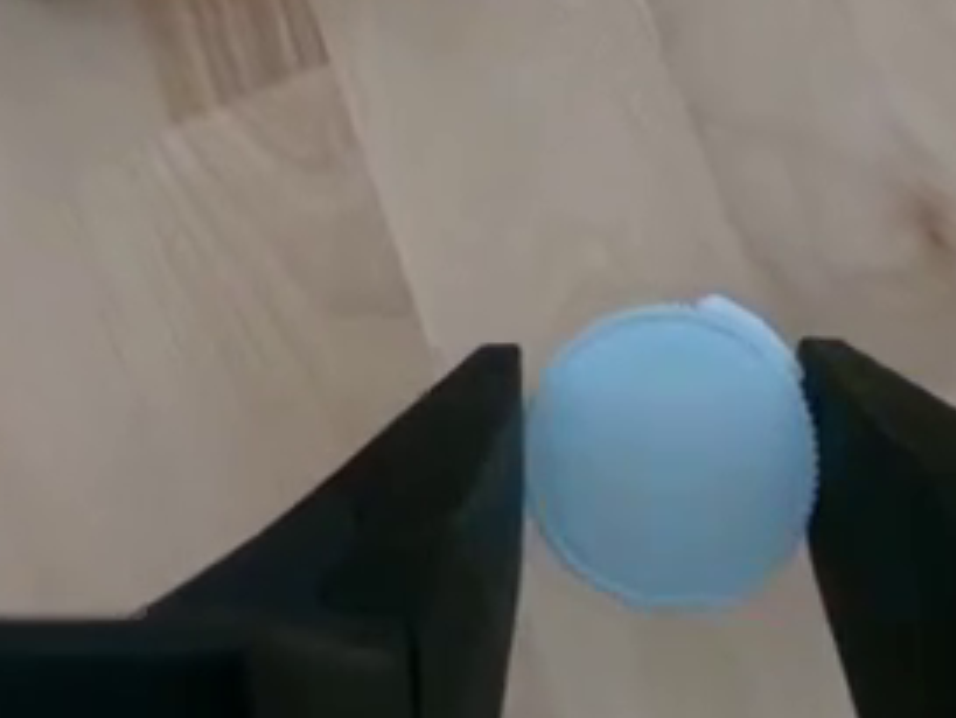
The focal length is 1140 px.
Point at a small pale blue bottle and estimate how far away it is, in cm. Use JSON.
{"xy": [667, 457], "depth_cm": 9.8}
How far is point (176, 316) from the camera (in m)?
0.172
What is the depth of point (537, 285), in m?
0.165
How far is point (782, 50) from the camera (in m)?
0.163
